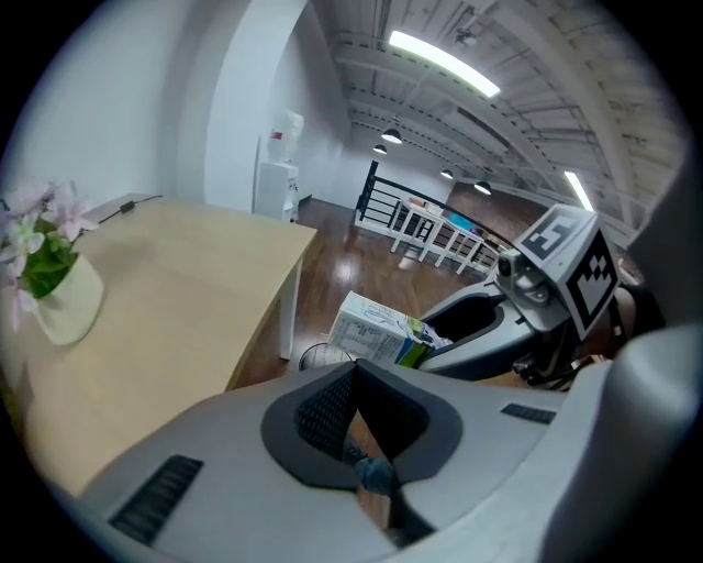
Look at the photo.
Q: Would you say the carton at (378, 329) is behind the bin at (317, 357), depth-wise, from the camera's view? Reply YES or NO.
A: NO
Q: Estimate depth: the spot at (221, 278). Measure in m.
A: Roughly 0.221 m.
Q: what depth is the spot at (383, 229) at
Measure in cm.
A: Its depth is about 303.5 cm.
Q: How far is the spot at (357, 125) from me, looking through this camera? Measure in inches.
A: 157.5 in from the camera.
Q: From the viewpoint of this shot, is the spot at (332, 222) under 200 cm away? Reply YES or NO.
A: NO
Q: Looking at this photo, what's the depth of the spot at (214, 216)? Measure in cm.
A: It's about 36.7 cm away.
